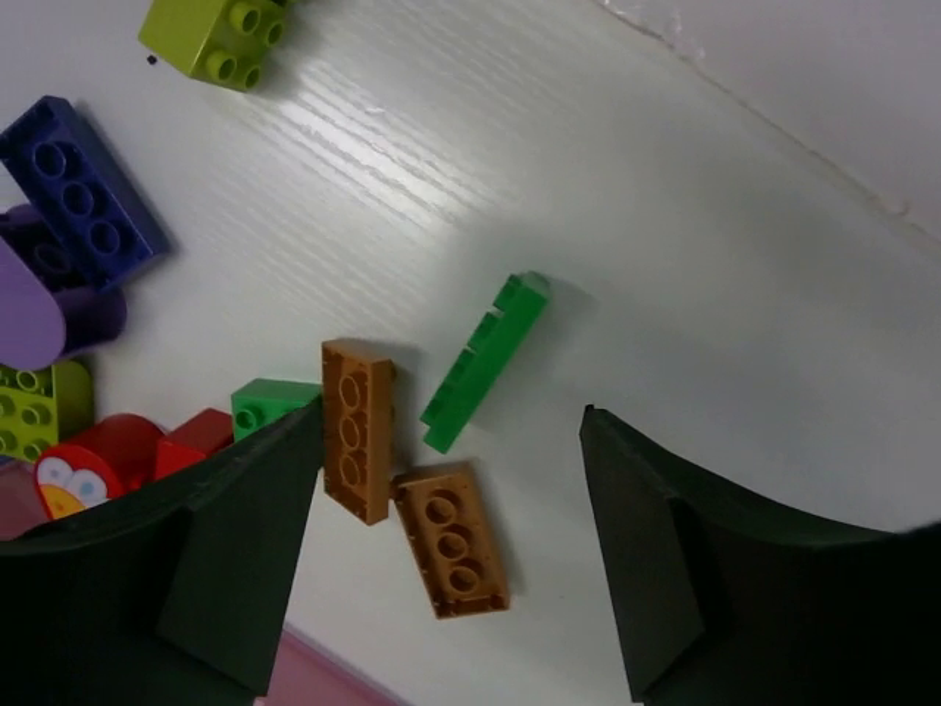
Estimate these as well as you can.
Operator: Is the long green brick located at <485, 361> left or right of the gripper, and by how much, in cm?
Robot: 1.0 cm right.
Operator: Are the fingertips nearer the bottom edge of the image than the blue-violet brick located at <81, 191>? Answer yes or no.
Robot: Yes.
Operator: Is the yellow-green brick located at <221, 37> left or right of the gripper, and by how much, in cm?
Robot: 6.9 cm left.
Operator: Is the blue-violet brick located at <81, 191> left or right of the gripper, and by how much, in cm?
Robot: 13.9 cm left.
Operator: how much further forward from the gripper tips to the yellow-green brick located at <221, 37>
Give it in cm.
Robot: It's 10.1 cm.
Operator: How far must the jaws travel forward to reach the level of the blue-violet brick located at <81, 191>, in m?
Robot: 0.102 m along the approach axis.
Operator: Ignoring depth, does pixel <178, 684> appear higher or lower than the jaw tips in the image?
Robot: In the image, pixel <178, 684> appears lower than the jaw tips.
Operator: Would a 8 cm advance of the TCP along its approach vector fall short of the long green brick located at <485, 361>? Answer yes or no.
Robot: No.
